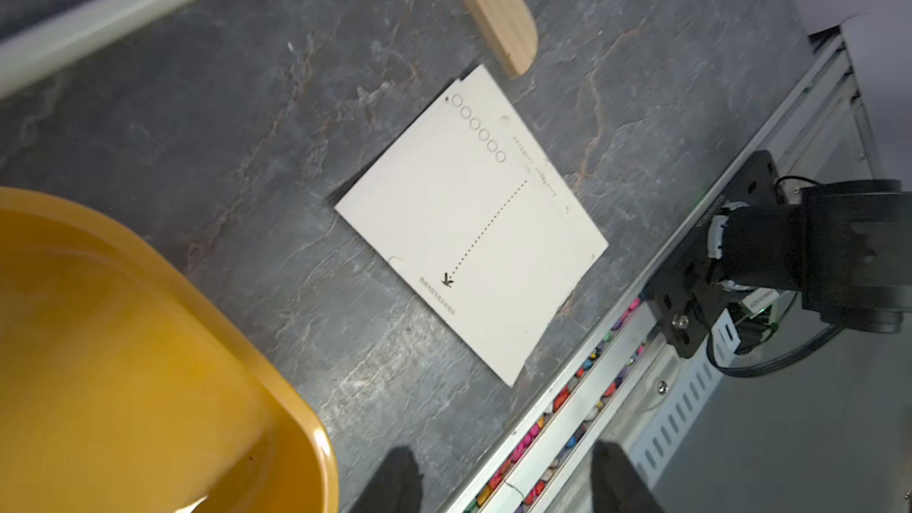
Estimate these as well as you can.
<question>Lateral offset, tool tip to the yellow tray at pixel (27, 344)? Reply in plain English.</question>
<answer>The lateral move that lines the hand up with the yellow tray at pixel (27, 344) is 6.8 in left.</answer>
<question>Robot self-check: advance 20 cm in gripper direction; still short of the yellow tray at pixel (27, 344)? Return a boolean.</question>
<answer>false</answer>
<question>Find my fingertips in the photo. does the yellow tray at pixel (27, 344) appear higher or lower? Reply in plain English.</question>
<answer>In the photo, the yellow tray at pixel (27, 344) appears higher than the fingertips.</answer>
